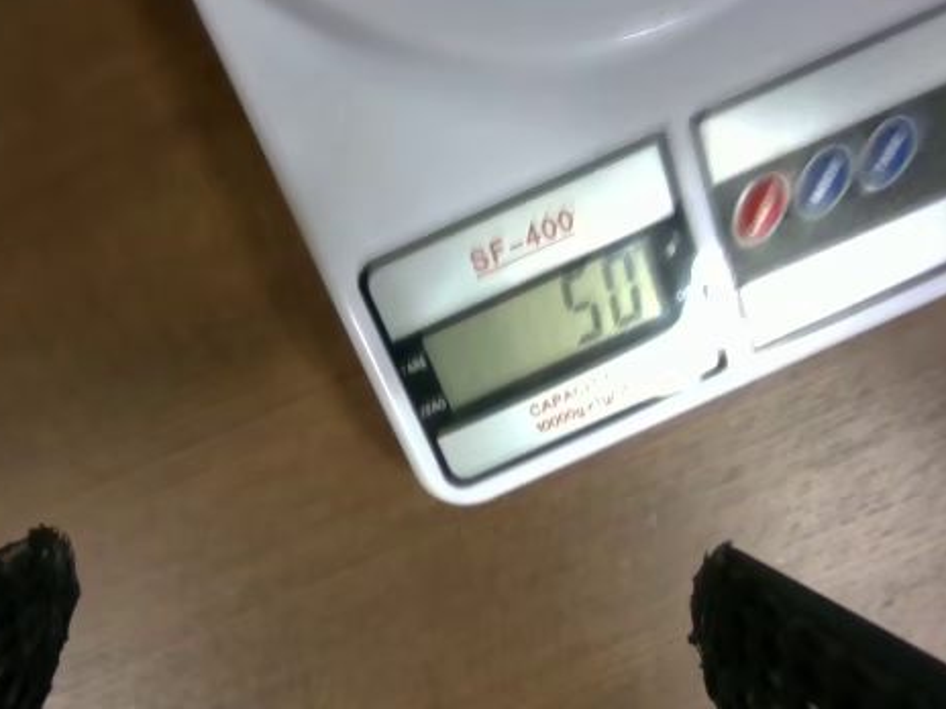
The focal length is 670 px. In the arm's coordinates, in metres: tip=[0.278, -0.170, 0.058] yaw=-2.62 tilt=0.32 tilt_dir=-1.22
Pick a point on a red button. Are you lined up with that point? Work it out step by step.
Red button: at (765, 200)
Spot straight below the gripper: (377, 440)
Error right in the image: about 0.082 m
Error up in the image: about 0.058 m
Image right, in the arm's axes = (cos(yaw), sin(yaw)) = (cos(-2.62), sin(-2.62)) = (-0.867, -0.498)
Image up, in the arm's axes = (-sin(yaw), cos(yaw)) = (0.498, -0.867)
Move = error right * image right + error up * image up = 0.082 * (-0.867, -0.498) + 0.058 * (0.498, -0.867) = (-0.042, -0.091) m
Goal = tip + move = (0.278, -0.170) + (-0.042, -0.091) = (0.236, -0.261) m
Distance to move = sqrt((-0.042)^2 + (-0.091)^2) = 0.100 m
Lined up (within 0.02 m)? 0.100 >= 0.02, so no
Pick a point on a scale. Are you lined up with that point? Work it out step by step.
Scale: at (637, 178)
Spot straight below the gripper: (377, 440)
Error right in the image: about 0.053 m
Error up in the image: about 0.062 m
Image right, in the arm's axes = (cos(yaw), sin(yaw)) = (cos(-2.62), sin(-2.62)) = (-0.867, -0.498)
Image up, in the arm's axes = (-sin(yaw), cos(yaw)) = (0.498, -0.867)
Move = error right * image right + error up * image up = 0.053 * (-0.867, -0.498) + 0.062 * (0.498, -0.867) = (-0.015, -0.080) m
Goal = tip + move = (0.278, -0.170) + (-0.015, -0.080) = (0.263, -0.250) m
Distance to move = sqrt((-0.015)^2 + (-0.080)^2) = 0.081 m
Lined up (within 0.02 m)? 0.081 >= 0.02, so no
